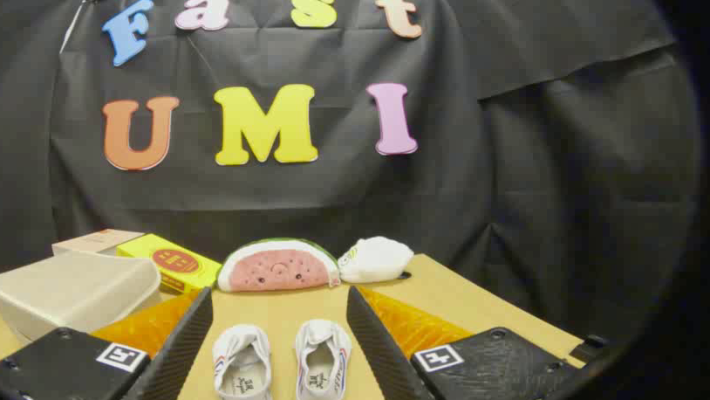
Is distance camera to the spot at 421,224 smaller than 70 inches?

yes

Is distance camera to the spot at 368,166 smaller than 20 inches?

no

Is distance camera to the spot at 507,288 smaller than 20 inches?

no

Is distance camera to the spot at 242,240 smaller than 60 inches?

yes

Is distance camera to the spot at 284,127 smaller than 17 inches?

no

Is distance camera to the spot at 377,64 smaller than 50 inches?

yes

